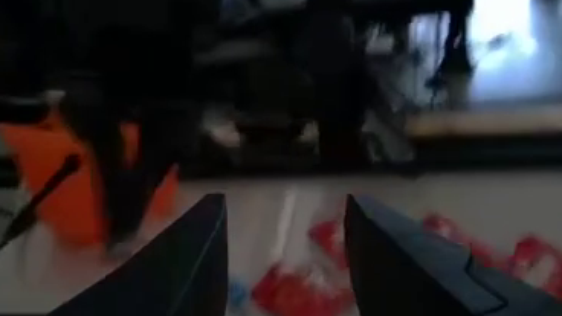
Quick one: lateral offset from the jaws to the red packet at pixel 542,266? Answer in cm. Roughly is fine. Right 22cm
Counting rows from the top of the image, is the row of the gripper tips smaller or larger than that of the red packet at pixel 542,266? Smaller
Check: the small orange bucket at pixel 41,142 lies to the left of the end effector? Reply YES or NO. YES
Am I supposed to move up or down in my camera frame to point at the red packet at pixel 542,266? Down
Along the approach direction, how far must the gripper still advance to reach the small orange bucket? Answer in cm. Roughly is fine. 32cm
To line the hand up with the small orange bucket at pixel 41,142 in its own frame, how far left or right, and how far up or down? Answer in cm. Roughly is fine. Left 20cm and down 11cm
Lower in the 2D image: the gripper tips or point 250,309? Point 250,309
